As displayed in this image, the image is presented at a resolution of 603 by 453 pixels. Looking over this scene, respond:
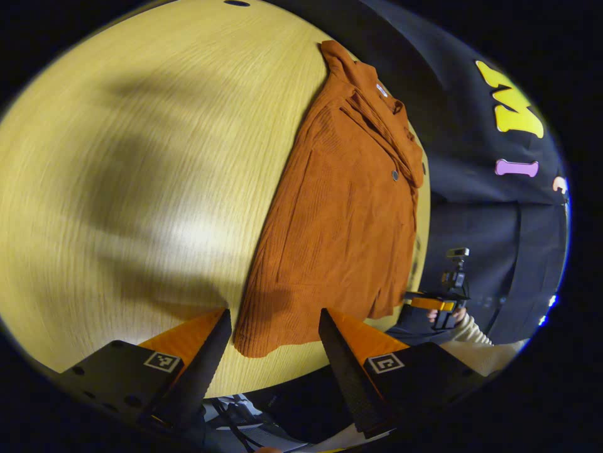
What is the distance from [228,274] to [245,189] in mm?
72

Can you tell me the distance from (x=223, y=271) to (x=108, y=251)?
0.08 meters

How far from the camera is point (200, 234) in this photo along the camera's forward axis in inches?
4.76

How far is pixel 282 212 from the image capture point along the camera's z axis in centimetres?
16.1

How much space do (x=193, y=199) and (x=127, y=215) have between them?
0.150 feet

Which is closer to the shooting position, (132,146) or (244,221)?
(132,146)

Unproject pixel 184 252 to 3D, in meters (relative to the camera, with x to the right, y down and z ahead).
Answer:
(-0.076, 0.019, 0.114)

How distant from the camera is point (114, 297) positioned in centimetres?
7.6

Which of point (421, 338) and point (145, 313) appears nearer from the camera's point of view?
point (145, 313)

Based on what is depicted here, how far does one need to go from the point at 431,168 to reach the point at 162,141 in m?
1.06

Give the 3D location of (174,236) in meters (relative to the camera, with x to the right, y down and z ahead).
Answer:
(-0.080, 0.007, 0.108)

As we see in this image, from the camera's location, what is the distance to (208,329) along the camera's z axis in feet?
0.31

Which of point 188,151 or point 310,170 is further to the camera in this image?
point 310,170

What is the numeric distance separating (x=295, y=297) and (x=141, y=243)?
0.460 ft

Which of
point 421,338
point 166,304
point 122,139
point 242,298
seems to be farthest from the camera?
point 421,338

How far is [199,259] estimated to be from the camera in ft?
0.40

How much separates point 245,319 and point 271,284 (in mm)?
42

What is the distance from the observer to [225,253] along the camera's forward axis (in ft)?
0.44

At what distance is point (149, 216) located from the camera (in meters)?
0.10

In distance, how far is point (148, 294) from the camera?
0.313ft

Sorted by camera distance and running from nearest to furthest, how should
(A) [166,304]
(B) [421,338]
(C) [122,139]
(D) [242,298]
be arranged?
(C) [122,139] < (A) [166,304] < (D) [242,298] < (B) [421,338]

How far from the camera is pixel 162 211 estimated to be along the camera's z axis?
102mm

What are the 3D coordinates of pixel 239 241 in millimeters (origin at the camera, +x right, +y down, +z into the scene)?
(-45, 13, 142)
